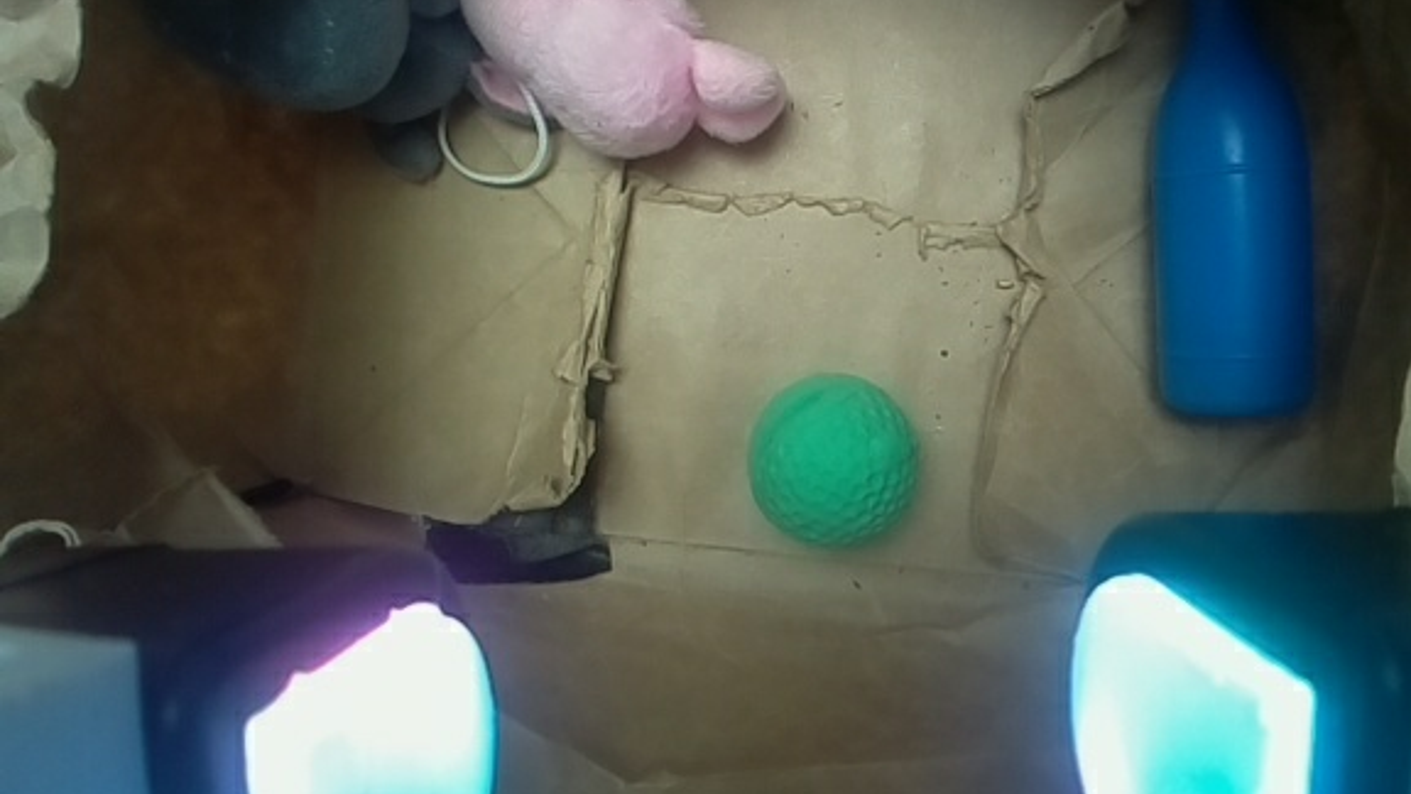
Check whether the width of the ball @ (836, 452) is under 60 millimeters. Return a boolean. True
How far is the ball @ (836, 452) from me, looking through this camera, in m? Around 0.188 meters
